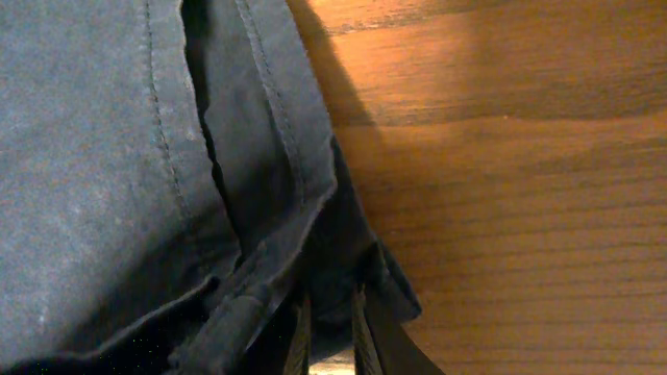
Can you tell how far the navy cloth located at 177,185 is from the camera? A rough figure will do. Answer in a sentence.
The navy cloth located at 177,185 appears at a camera distance of 108 mm.

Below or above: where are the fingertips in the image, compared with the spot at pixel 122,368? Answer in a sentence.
The fingertips appear above the spot at pixel 122,368 in the image.

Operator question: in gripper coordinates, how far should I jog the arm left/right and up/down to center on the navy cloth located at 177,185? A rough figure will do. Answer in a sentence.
Aligning the claw with the navy cloth located at 177,185 in the gripper frame takes 49 mm to the left and 26 mm up.

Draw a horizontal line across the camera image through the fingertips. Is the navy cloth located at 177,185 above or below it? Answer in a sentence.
The navy cloth located at 177,185 appears above the fingertips in the camera image.

